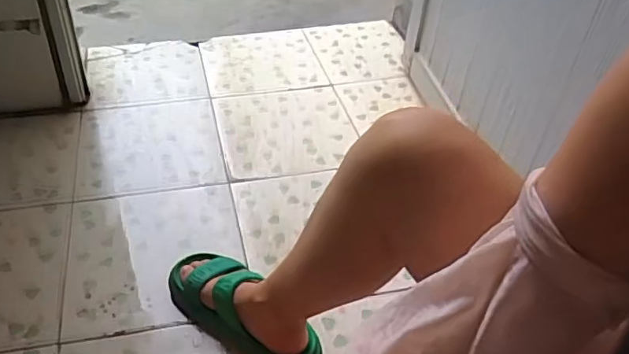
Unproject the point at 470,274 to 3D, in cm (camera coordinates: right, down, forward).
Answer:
(10.2, 6.5, 37.9)

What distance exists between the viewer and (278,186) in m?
1.070

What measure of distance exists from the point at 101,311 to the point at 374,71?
0.874 metres

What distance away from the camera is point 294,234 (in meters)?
0.969

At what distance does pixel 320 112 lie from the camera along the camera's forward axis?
4.143 feet

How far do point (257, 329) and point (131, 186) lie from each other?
42.9 centimetres

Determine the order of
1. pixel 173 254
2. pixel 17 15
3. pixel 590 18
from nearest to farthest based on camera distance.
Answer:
pixel 590 18 → pixel 173 254 → pixel 17 15

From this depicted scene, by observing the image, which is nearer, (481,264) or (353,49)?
(481,264)

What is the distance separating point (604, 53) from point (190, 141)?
76.1 centimetres

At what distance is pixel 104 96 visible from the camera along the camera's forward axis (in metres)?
1.242

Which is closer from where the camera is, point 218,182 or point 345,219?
point 345,219

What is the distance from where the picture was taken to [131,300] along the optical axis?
85.0 cm

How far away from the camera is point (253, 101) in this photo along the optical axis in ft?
4.181

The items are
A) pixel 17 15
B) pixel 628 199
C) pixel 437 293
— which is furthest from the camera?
pixel 17 15

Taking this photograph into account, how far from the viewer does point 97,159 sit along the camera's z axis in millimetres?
1098

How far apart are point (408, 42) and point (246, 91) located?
0.410 metres

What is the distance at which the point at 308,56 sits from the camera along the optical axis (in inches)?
57.60

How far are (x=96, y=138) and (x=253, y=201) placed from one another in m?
0.390

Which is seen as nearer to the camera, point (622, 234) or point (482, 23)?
point (622, 234)

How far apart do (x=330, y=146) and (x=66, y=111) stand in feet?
1.998

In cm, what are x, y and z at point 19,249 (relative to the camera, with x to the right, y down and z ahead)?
(-51.1, 12.7, 89.7)

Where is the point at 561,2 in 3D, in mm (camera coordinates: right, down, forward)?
(341, -244, 795)

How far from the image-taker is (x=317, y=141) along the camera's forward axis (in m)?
1.193
